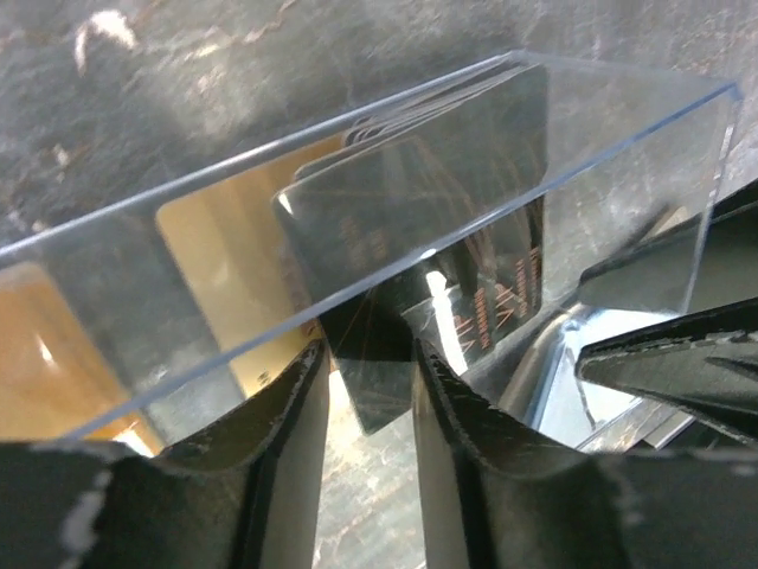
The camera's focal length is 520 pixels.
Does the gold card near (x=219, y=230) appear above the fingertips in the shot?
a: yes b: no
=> a
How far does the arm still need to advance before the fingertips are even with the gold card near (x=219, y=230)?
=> 0.009 m
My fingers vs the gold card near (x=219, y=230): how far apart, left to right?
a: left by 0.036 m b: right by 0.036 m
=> a
